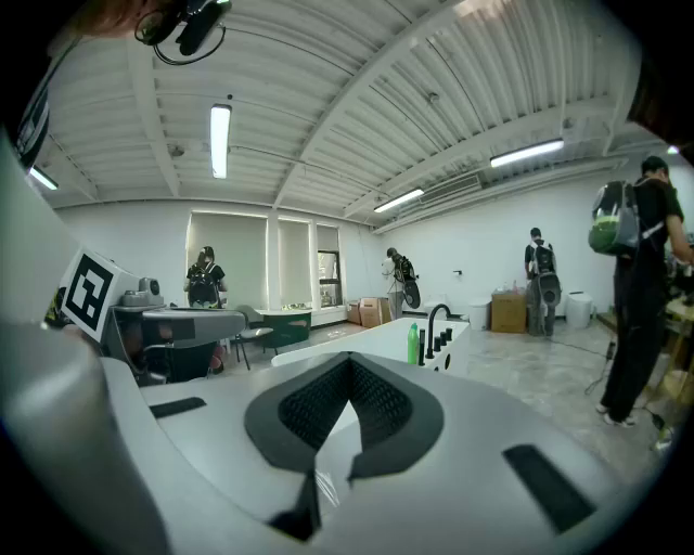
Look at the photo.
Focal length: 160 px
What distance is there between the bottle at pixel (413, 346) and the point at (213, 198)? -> 3534 millimeters
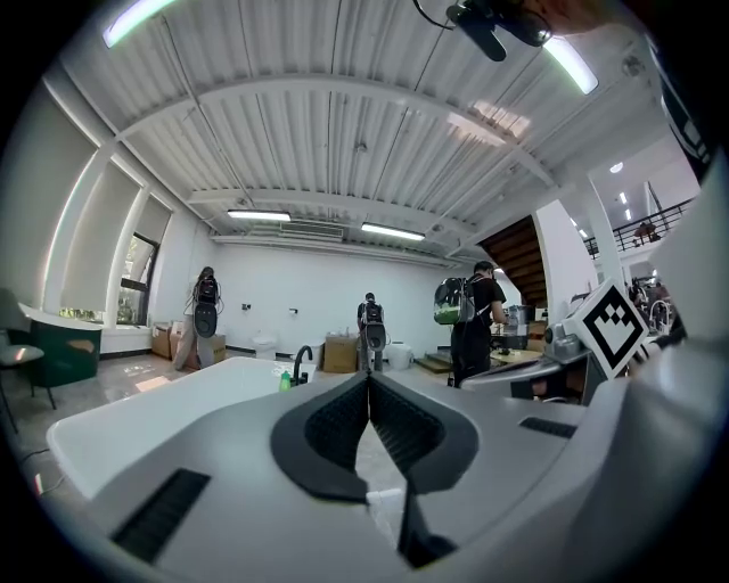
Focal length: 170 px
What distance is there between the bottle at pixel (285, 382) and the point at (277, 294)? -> 3441 millimeters
